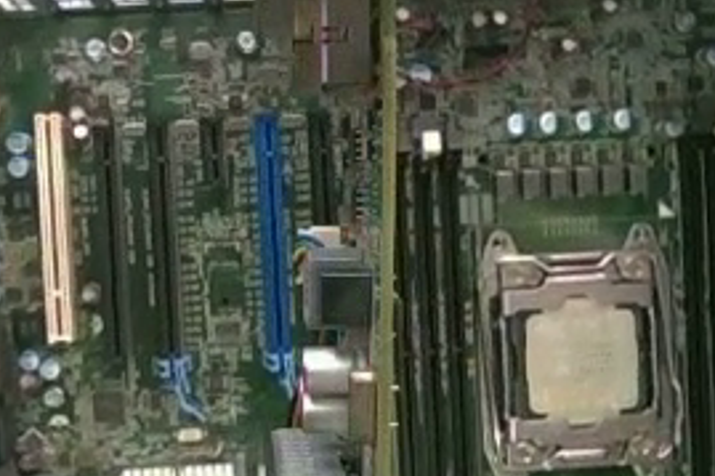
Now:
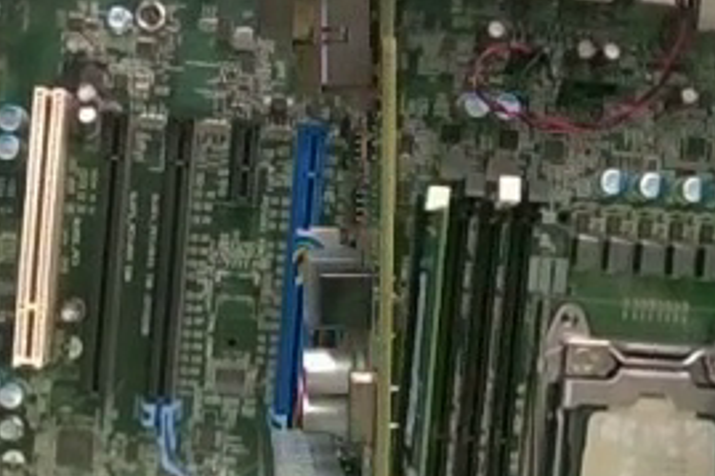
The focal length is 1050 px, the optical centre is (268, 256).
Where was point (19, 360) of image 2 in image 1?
[53, 338]
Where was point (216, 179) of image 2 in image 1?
[193, 169]
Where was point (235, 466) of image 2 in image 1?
[242, 403]
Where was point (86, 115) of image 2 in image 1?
[79, 132]
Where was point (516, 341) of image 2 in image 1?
[458, 266]
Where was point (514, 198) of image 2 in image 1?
[436, 148]
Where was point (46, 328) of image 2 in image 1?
[71, 310]
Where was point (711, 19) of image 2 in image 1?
out of view
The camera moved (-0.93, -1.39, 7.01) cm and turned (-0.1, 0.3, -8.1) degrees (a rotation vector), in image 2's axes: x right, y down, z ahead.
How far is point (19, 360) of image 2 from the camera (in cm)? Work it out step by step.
Same point in image 1: (53, 338)
Lens distortion: small
Without the rotation = (53, 338) rotated by (0.1, -0.3, 8.1) degrees = (38, 305)
Shift in y = 305 - 360 = -55 px
Pixels from centre = 305 - 256 = 49 px
Depth = (focal length * move down - pixels from centre * move ahead) / shift = (1050 * (-1.39) - 49 * 7.01) / (-55) = (-1459.5 - 343.49) / (-55) = -1802.99 / (-55) = 32.8 cm
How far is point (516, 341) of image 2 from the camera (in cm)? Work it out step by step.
Same point in image 1: (458, 266)
Lens distortion: small
Without the rotation = (458, 266) rotated by (0.1, -0.3, 8.1) degrees = (449, 290)
Shift in x = 449 - 516 = -67 px
Pixels from centre = 449 - 268 = 181 px
Depth = (focal length * move right - pixels from centre * move ahead) / shift = (1050 * (-0.93) - 181 * 7.01) / (-67) = (-976.5 - 1268.81) / (-67) = -2245.31 / (-67) = 33.5 cm
